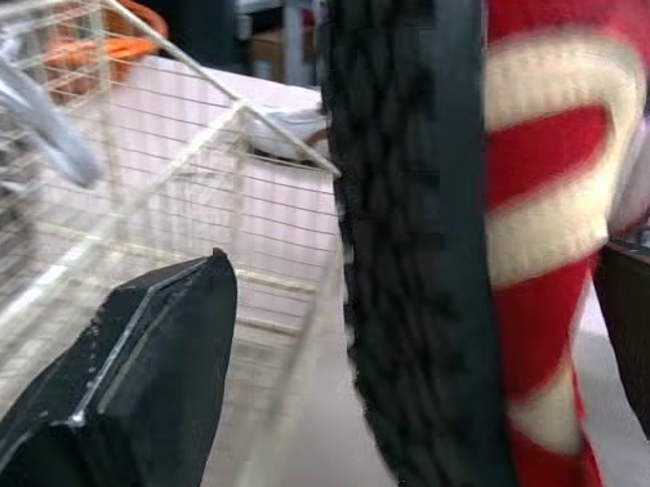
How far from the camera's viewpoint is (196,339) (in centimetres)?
7.8

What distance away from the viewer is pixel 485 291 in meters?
0.072

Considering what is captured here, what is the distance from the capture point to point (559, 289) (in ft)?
0.232

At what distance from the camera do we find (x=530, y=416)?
76 mm

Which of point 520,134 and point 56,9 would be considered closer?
point 520,134

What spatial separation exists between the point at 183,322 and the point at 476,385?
4.4 cm

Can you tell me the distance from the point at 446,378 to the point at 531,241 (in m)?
0.025

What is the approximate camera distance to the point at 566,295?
71 mm

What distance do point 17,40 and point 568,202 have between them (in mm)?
214

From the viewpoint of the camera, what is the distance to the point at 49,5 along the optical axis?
214mm

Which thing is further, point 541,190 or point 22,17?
point 22,17

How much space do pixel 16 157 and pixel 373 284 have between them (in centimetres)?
17.3

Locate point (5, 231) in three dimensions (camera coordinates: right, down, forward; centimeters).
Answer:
(-13.3, -0.5, 22.0)

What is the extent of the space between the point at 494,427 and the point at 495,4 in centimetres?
6.2

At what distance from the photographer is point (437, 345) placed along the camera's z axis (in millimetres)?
77

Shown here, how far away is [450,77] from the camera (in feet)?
0.208

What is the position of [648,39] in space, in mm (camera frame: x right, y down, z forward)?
(47, -30, 70)

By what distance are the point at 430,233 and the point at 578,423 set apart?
4.1cm

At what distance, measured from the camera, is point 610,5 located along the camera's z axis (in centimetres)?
6.5

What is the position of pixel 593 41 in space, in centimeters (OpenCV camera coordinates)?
(3.6, -2.7, 6.4)

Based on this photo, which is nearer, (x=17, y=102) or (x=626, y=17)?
(x=626, y=17)
